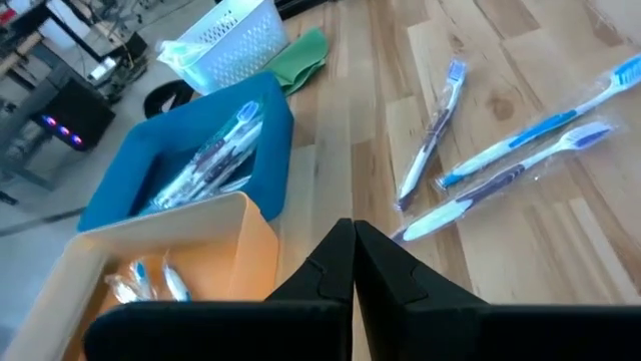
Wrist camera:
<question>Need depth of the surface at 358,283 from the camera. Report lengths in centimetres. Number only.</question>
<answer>9.1</answer>
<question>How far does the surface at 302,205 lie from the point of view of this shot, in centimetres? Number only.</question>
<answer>34.1</answer>
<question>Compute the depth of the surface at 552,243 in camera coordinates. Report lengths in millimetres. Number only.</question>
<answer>221</answer>
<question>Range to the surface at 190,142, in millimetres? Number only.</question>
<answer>499</answer>
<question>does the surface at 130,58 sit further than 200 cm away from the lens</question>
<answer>yep</answer>
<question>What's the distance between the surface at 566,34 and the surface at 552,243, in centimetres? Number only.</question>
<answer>23.1</answer>
